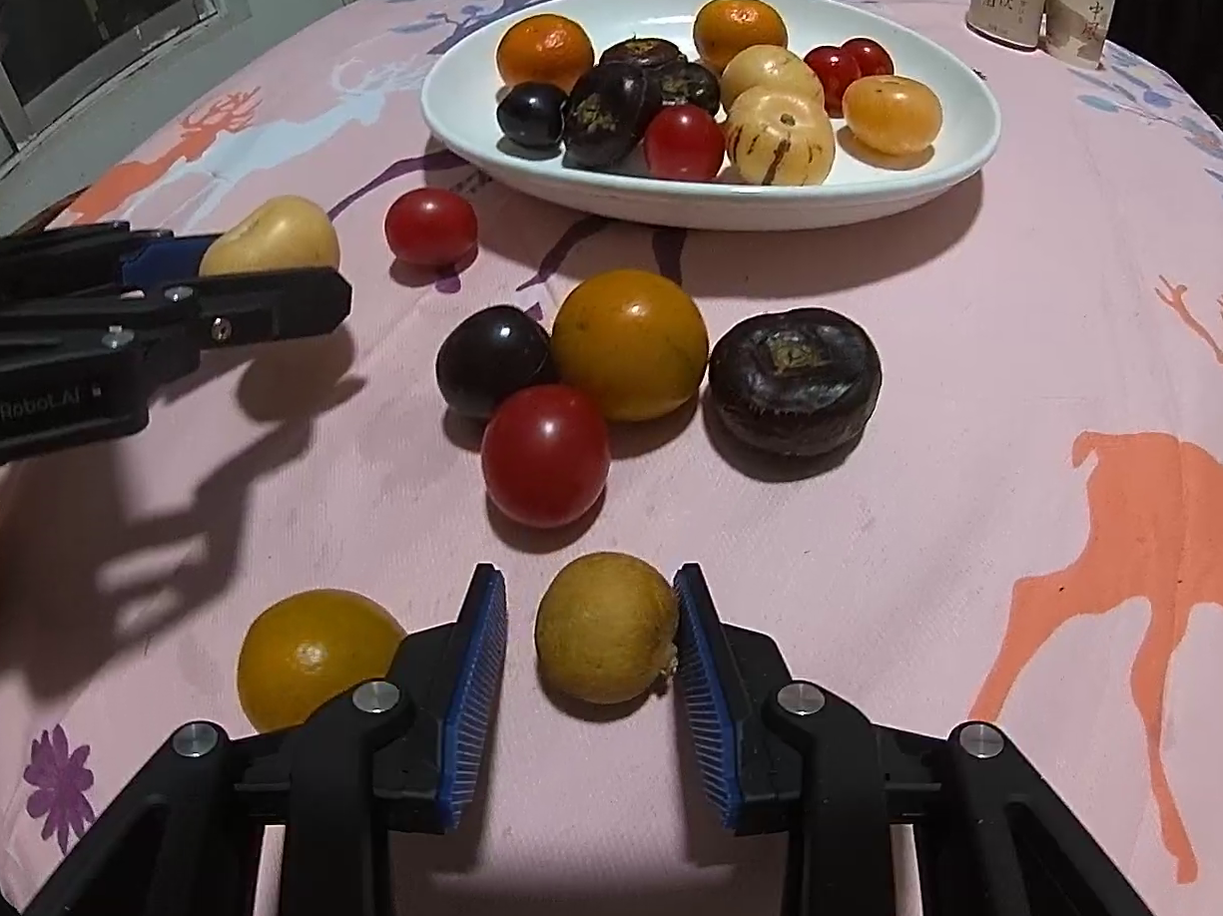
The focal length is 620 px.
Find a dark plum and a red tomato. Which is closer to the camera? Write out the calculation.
Dark plum: at (488, 360), depth ≈ 14.4 cm
Red tomato: at (431, 227), depth ≈ 19.1 cm
Comparison: 14.4 < 19.1
Closer to the camera: dark plum
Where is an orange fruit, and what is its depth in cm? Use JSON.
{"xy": [312, 658], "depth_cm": 9.8}
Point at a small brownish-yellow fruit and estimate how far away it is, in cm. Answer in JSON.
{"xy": [606, 627], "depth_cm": 10.6}
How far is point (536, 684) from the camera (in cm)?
12.1
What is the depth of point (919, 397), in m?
0.152
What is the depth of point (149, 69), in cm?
90.5
